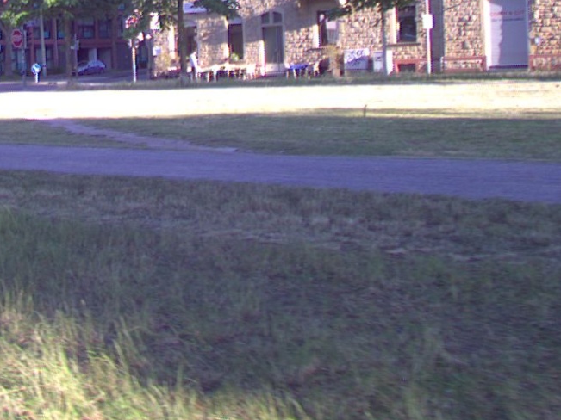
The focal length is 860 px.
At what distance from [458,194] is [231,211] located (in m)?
1.67

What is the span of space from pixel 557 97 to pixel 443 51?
24.7 meters

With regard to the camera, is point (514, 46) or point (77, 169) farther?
point (514, 46)

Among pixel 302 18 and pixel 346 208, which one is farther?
pixel 302 18

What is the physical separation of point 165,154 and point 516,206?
4948mm

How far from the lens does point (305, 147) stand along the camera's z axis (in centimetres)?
1172

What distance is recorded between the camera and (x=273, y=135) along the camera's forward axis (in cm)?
1321

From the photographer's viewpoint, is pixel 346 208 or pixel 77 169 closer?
pixel 346 208

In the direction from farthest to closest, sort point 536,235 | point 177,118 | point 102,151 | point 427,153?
point 177,118, point 102,151, point 427,153, point 536,235

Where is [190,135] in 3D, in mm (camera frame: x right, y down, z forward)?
(-1393, -1118, 13651)

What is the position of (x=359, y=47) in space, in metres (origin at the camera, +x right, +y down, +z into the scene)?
(3.95, -8.05, 45.55)

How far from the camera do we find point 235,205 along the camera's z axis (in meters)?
7.14

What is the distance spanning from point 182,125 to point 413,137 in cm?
487

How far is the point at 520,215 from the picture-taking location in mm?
6475

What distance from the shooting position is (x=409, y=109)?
17848 millimetres

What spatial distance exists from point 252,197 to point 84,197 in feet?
4.97

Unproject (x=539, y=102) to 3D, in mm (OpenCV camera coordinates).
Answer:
(4907, -2125, 18556)

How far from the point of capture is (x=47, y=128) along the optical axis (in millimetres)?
16504

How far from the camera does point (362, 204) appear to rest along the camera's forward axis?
6.96 m

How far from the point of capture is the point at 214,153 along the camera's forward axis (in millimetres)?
10724

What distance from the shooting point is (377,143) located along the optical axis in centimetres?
1174

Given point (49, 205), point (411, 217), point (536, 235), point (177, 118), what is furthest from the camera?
point (177, 118)

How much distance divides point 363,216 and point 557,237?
1.29 metres
